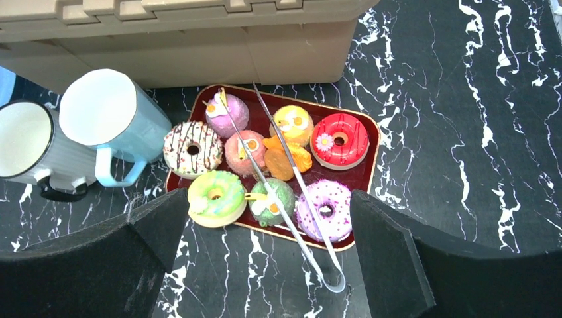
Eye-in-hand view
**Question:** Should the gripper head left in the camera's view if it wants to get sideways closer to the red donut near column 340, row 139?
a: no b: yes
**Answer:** a

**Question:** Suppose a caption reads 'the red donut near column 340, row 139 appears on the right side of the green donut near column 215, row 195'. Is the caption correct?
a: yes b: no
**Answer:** a

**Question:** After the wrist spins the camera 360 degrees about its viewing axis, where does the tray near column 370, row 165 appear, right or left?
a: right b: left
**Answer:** a

